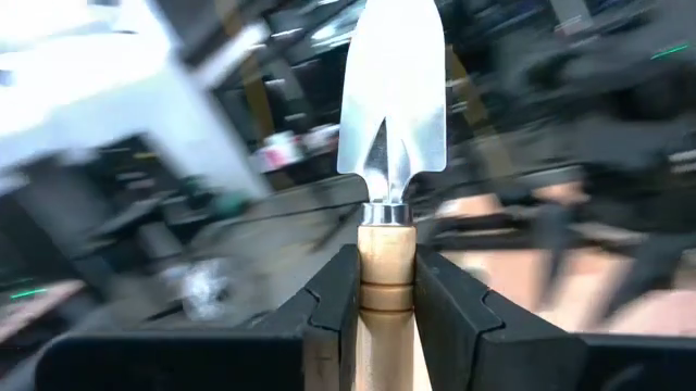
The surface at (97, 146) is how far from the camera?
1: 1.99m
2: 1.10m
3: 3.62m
3
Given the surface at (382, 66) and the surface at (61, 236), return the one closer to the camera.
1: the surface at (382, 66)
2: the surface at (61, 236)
1
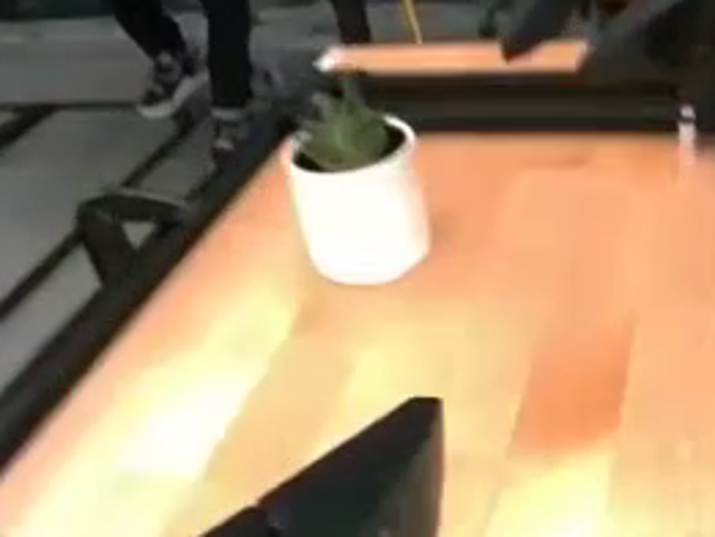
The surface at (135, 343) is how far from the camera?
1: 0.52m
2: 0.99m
1
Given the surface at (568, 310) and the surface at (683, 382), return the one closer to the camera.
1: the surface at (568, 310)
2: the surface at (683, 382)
2
